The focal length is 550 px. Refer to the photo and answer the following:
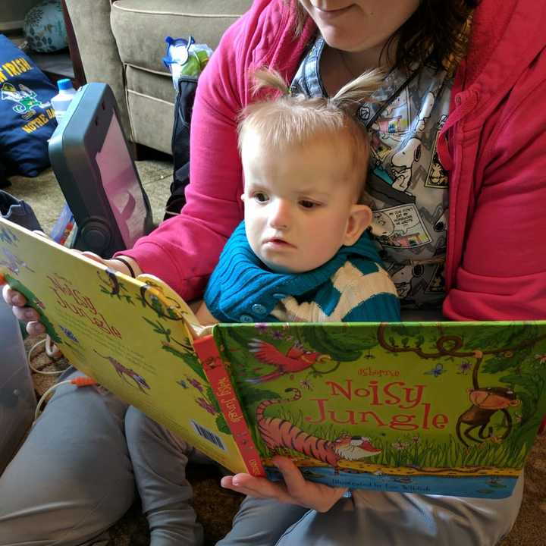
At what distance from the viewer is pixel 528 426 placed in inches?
21.4

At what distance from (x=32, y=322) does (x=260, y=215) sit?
0.39 m

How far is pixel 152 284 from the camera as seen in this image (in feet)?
1.73

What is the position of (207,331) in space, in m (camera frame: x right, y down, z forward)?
(-0.06, 0.05, 0.50)

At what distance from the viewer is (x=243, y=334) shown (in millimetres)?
491

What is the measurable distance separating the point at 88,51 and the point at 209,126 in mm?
1372

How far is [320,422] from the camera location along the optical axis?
59cm

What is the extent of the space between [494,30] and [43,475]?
0.89 meters

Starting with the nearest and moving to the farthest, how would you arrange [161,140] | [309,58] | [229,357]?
[229,357] < [309,58] < [161,140]

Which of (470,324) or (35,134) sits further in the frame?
(35,134)

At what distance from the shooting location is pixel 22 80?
2.21 meters

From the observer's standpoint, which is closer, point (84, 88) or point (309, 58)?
point (309, 58)

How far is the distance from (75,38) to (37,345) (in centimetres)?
138

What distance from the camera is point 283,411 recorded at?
1.91ft

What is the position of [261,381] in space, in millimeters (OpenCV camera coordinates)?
(-12, 107, 546)

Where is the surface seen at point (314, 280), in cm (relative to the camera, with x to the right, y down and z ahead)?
(6, 1, 75)

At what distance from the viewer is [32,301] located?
2.62 feet

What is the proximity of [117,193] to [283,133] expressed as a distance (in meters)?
0.66

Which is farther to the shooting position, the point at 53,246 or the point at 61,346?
the point at 61,346

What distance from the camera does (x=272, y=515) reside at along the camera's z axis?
0.83 m

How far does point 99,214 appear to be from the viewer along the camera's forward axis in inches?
46.0

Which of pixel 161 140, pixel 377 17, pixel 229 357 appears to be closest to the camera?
pixel 229 357

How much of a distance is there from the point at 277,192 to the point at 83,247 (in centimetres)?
64
